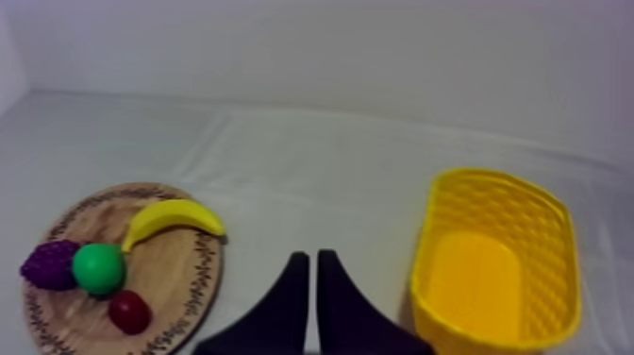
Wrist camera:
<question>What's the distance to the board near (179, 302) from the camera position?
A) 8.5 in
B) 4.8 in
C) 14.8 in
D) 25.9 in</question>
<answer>C</answer>
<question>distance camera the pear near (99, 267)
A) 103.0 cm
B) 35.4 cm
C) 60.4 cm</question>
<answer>B</answer>
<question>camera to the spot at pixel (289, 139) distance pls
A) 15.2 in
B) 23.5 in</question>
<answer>B</answer>
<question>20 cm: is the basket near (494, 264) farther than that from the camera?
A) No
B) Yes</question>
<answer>B</answer>
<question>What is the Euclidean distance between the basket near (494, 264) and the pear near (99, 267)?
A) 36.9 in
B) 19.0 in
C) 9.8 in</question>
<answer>B</answer>
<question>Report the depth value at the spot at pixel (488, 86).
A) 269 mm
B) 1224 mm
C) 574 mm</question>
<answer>C</answer>
